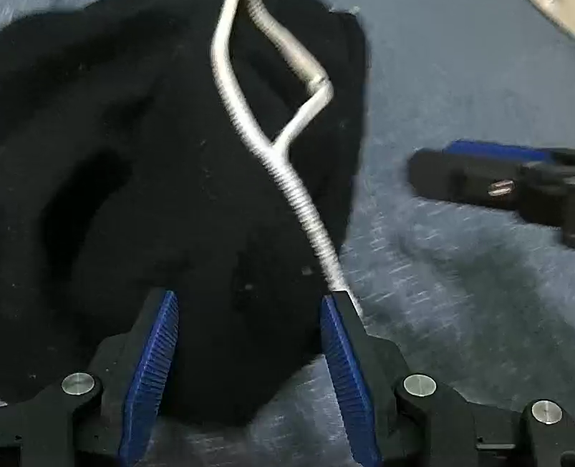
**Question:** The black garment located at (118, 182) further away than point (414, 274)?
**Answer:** No

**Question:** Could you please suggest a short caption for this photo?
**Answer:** Gripper above dark fabric

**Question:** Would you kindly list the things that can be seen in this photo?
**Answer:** In view are black fabric with white trim or cord, a mottled blue-grey surface, black and blue gripper fingers with metal screws, and a blurry dark object with a blue part on the right.

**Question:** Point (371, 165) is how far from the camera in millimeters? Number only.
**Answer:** 332

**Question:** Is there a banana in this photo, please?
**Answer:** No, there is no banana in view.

